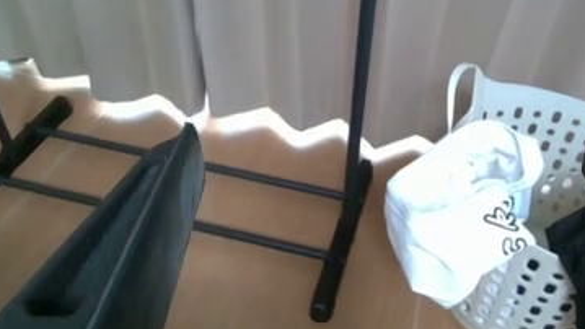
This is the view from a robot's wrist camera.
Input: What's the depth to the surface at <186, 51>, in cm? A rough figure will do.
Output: 119 cm
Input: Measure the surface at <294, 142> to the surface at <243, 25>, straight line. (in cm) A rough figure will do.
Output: 30 cm
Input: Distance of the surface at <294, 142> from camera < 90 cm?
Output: no
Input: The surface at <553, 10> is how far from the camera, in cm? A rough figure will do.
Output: 93 cm
